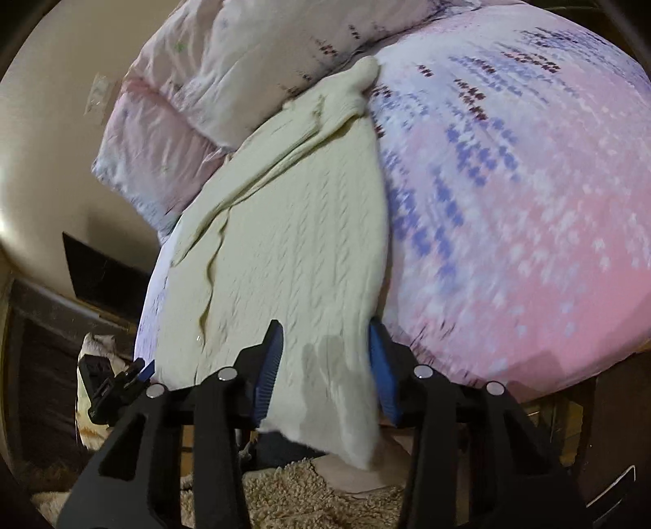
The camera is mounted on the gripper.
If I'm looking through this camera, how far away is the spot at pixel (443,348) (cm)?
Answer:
10.0
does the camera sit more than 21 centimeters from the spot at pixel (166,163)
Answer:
yep
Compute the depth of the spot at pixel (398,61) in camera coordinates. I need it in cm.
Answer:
22.2
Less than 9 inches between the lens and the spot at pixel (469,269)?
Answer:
yep
